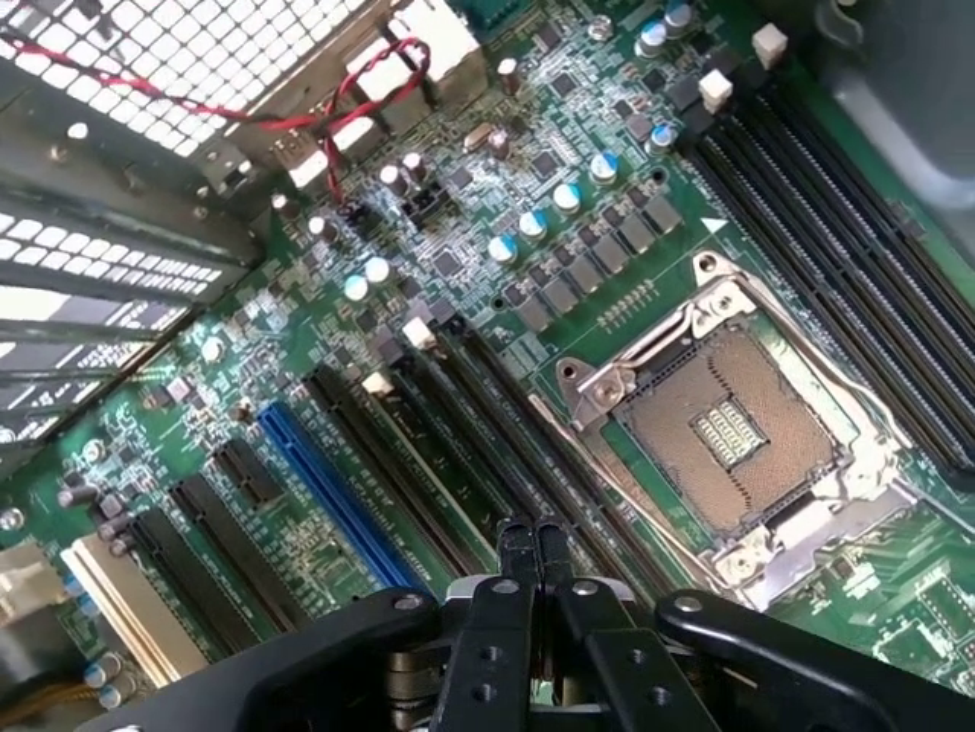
width (the empty processor socket) (mm) = 58
